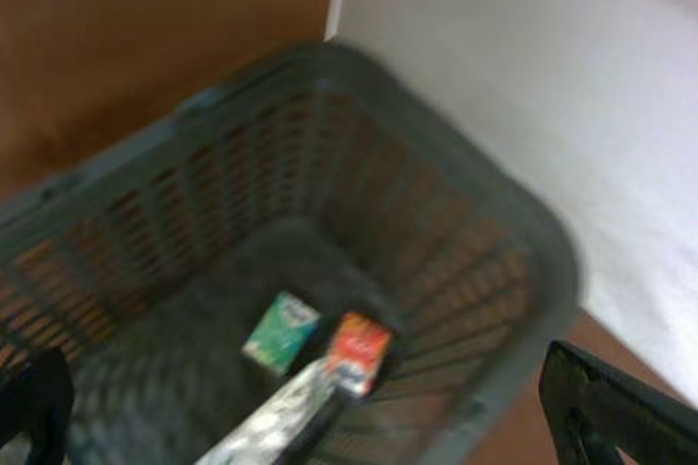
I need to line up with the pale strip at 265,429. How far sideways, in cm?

Close to 4.1 cm to the left.

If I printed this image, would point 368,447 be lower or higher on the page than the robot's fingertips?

In the image, point 368,447 appears lower than the robot's fingertips.

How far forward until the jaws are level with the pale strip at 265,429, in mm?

About 228 mm, forward only.

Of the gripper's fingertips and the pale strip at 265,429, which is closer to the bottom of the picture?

The pale strip at 265,429 is closer to the bottom edge than the gripper's fingertips.

